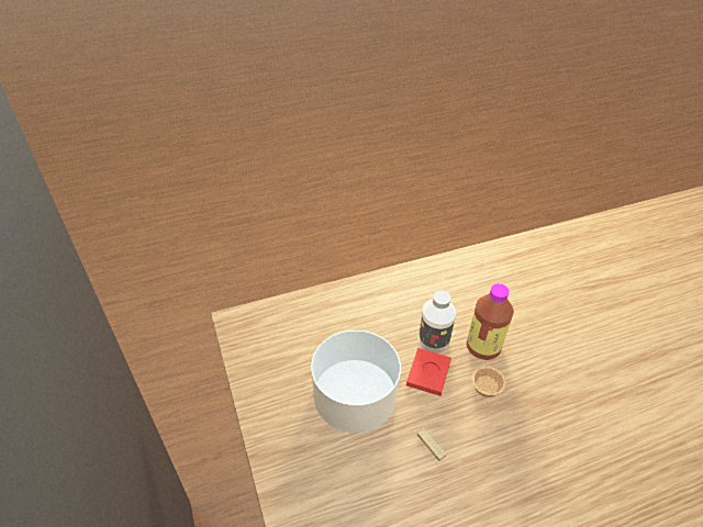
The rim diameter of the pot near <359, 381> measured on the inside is 14.0 centimetres.
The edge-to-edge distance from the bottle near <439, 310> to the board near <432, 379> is 0.7 centimetres.
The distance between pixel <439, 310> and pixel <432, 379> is 12.0 centimetres.
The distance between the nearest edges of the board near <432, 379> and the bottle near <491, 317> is 4.2 centimetres.
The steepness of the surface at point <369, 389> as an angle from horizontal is 0 deg.
